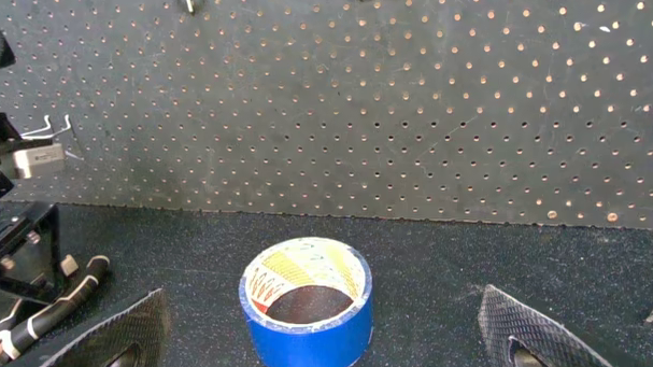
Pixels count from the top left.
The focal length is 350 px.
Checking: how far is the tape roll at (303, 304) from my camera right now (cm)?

28.7 cm, roughly.

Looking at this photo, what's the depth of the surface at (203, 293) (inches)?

Close to 12.0 in.

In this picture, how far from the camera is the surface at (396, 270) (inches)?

12.2 in or so.

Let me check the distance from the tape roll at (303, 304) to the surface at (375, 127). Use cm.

roughly 17.1 cm

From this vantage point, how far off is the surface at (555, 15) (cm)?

Depth: 26.9 cm.

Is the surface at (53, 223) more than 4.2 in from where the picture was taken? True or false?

true

